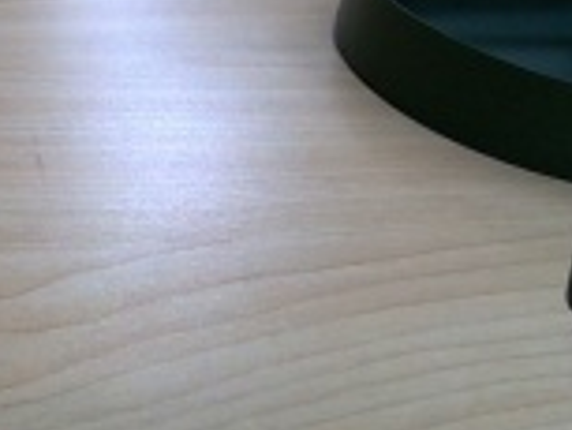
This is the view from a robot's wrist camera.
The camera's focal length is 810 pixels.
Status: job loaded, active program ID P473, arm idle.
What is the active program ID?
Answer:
P473
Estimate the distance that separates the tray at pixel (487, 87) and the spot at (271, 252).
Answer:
0.093m
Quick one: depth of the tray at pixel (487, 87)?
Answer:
0.264m
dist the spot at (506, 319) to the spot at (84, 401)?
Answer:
0.107m
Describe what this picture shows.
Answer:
It shows a pale wood-grain surface with light reflecting off it, part of a dark, curved-edged object at the top right, and a small bit of something dark at the right edge.
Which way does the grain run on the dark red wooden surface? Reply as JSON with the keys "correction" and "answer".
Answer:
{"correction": "The wood-grain surface is pale beige, not dark red.", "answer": "The grain runs mostly from side to side, curving upward toward the right."}
